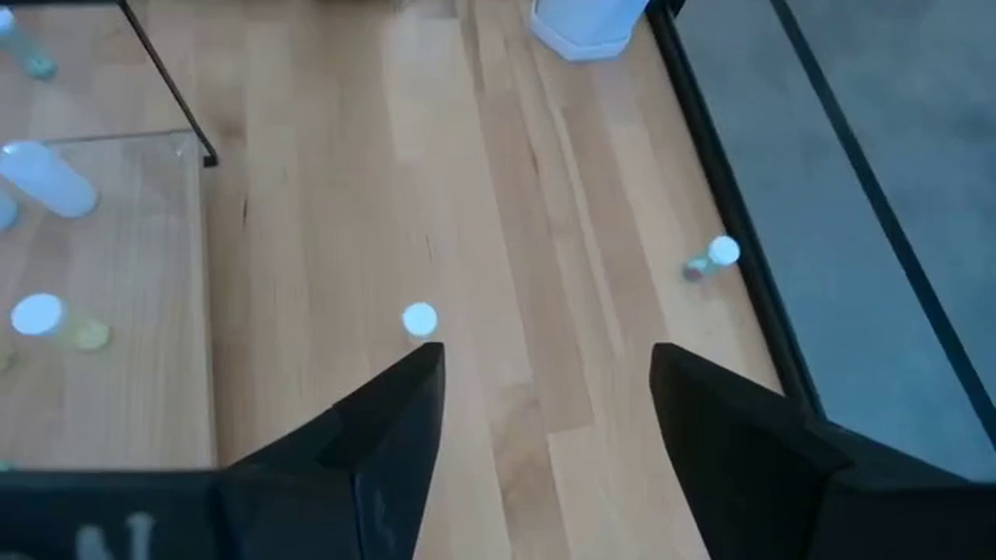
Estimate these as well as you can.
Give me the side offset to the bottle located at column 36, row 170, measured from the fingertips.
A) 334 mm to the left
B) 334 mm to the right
A

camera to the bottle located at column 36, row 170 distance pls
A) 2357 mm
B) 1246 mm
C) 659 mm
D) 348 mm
D

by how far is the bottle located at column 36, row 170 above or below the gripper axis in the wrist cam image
4 mm up

